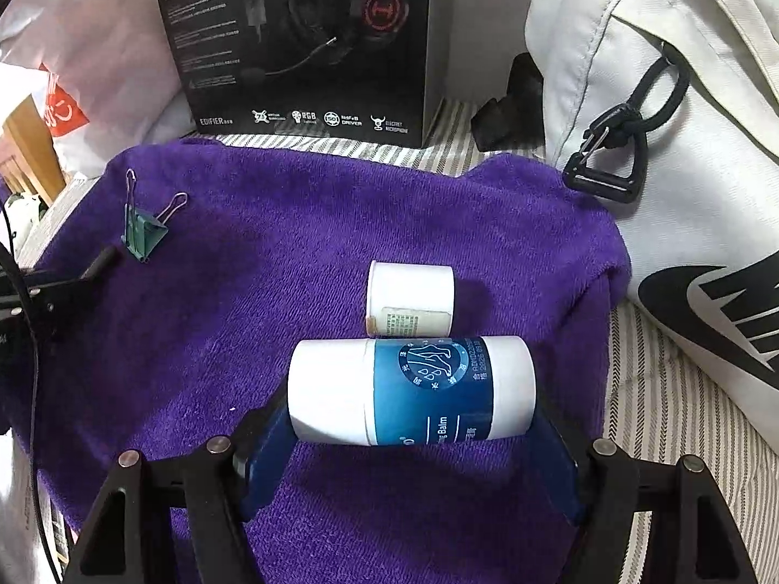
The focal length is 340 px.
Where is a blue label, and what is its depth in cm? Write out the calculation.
Location: (433, 388)
Endpoints: (373, 392), (492, 390)
Span in the image = √((492 - 373)² + (392 - 390)²) = 119 px
True span ≈ 3.3 cm
Depth = focal length × true span / span in the image = 340 × 3.3 / 119 = 9.4 cm
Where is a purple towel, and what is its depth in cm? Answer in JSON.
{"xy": [415, 535], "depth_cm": 9.5}
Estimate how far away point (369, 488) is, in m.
0.105
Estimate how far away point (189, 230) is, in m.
0.170
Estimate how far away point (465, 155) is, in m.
0.218
